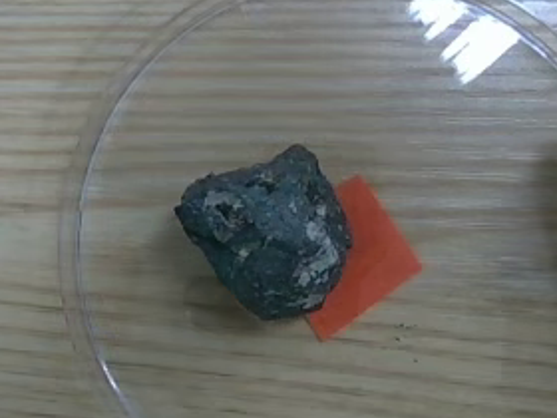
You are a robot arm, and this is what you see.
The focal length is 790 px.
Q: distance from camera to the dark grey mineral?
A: 11.5 centimetres
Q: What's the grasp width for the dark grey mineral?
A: 2.1 centimetres
